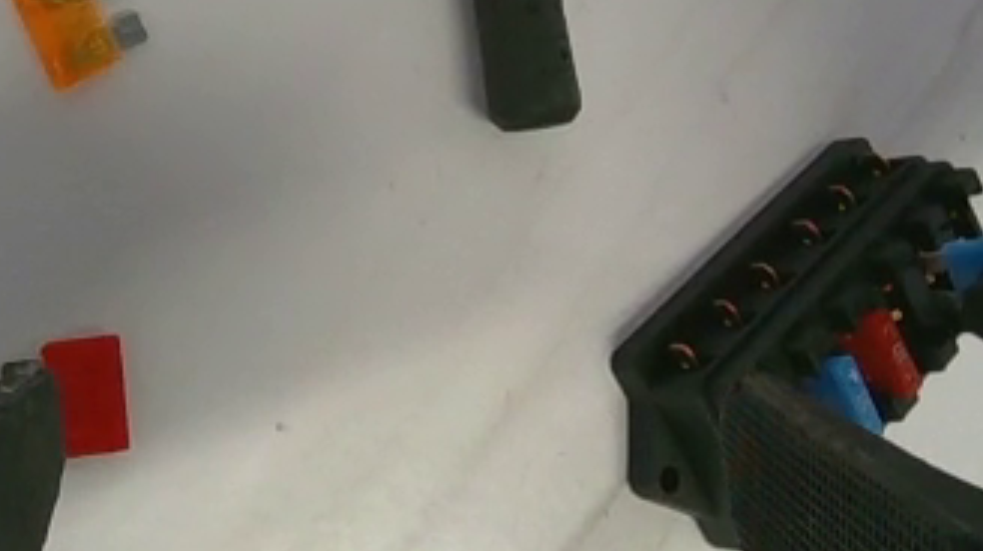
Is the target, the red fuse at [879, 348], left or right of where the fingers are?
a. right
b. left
a. right

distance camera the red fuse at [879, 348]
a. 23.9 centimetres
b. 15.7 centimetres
a. 23.9 centimetres

